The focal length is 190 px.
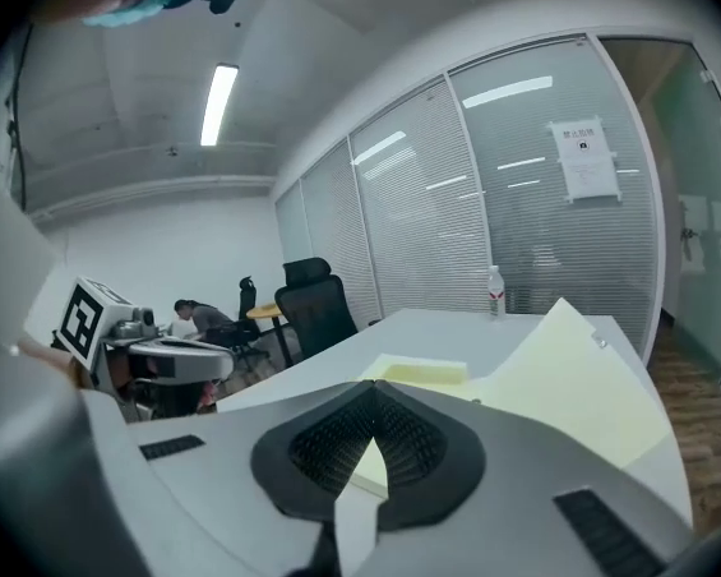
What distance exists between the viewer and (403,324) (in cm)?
87.4

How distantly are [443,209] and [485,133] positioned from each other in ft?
1.96

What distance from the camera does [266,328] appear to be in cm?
348.6

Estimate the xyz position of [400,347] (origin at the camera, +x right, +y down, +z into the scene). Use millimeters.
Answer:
(141, 214, 667)

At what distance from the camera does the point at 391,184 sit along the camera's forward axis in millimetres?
1513

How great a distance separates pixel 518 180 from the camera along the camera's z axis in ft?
2.75

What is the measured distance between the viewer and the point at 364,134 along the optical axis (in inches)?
61.79

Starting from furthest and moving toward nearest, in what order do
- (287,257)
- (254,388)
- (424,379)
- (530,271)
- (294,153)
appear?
1. (287,257)
2. (294,153)
3. (530,271)
4. (254,388)
5. (424,379)

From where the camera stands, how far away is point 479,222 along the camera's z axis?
1.09 metres

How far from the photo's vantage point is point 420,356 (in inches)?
22.84

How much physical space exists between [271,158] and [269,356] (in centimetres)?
340.6

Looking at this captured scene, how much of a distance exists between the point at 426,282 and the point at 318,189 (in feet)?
5.87

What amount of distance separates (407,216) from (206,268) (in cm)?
313.1

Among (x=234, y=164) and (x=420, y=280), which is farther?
(x=234, y=164)

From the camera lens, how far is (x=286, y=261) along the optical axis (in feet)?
11.49

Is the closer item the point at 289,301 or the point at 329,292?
the point at 289,301

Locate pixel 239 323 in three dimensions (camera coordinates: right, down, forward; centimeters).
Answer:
(-152.7, 43.4, 222.3)

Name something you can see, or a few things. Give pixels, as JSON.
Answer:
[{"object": "folder", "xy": [578, 377]}]
